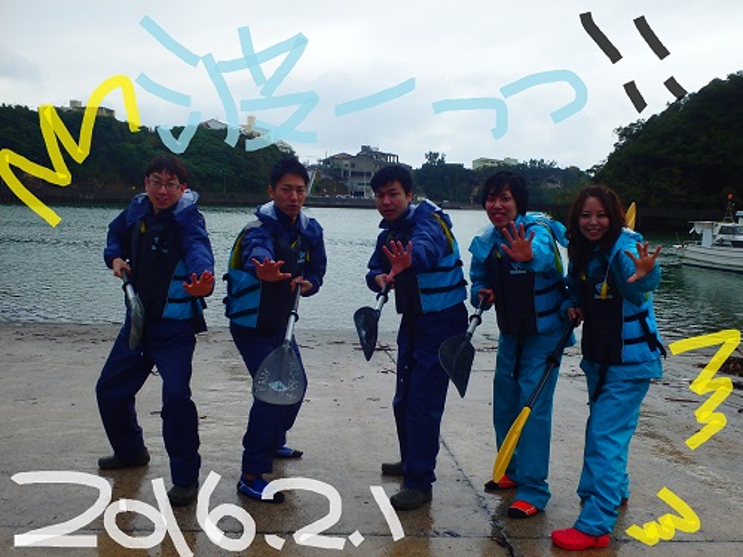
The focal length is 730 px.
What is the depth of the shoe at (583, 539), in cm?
317.5
